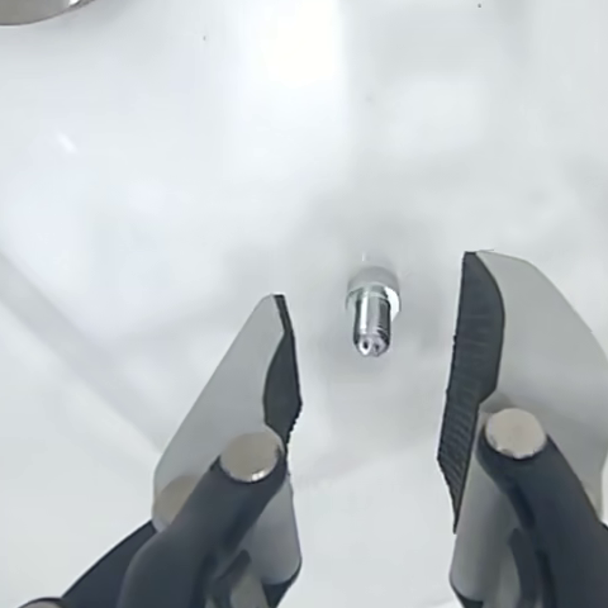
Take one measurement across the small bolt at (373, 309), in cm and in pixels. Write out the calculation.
Actual size ≈ 2.2 cm
Endpoints: (373, 265), (373, 356)
Size in pixels = 356 − 265 = 91 px
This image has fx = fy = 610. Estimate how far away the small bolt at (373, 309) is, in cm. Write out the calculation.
Depth = focal length × actual size ÷ size in pixels = 610 × 2.2 ÷ 91 = 14.7 cm
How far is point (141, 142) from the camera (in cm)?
13.3
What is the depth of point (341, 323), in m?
0.16
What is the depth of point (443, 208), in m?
0.14
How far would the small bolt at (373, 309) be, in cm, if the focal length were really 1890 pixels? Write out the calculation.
Depth = focal length × actual size ÷ size in pixels = 1890 × 2.2 ÷ 91 = 45.7 cm
